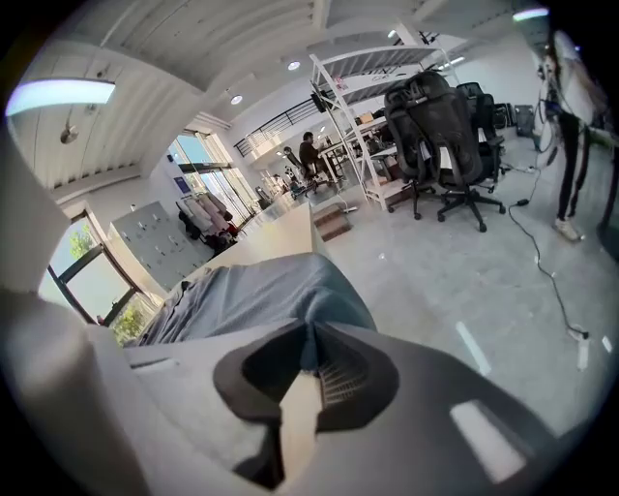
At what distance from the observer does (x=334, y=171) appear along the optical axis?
2.959m

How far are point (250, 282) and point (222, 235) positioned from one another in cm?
335.2

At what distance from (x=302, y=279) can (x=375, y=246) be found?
4.306 ft

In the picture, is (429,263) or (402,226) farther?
(402,226)

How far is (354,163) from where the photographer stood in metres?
1.925

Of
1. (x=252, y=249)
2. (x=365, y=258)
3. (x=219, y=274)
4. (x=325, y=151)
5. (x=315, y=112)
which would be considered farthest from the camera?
(x=315, y=112)

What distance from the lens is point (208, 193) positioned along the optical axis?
2.879 m

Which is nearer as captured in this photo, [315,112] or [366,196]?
[366,196]

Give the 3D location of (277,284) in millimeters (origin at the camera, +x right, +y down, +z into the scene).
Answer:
(-47, 48, 193)

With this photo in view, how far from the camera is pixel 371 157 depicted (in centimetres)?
134.6

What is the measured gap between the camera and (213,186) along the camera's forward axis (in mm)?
4067

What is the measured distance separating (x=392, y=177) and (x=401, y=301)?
116.8 cm

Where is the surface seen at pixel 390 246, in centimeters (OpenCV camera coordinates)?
(71.5, -2.3, 123.3)

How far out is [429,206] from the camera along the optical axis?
4.352 feet

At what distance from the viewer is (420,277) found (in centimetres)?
86.3

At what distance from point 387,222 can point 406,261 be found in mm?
640

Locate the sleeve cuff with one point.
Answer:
(309, 351)

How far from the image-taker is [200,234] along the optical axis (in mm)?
2540
